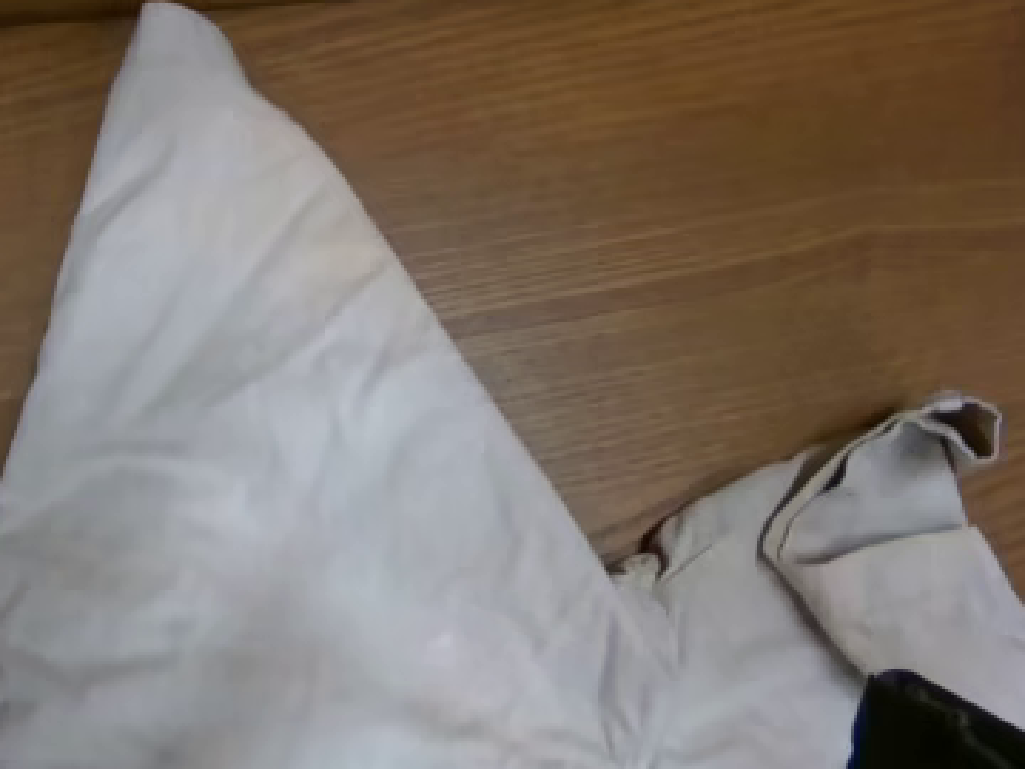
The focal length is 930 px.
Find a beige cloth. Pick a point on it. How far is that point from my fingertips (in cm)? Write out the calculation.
Where the fingertips would meet: at (410, 702), depth ≈ 9.5 cm
Beige cloth: at (337, 684), depth ≈ 37.1 cm
Forward = object depth - fingertip depth = 37.1 - 9.5 = 27.6 cm
Right of the fingertips ≈ -3.2 cm
Down from the fingertips ≈ 9.1 cm
Total distance = √(forward² + right² + down²) = √(27.6² + (-3.2)² + 9.1²) = 29.2 cm
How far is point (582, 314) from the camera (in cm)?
43.7
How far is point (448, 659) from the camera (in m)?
0.377
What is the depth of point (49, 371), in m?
0.355
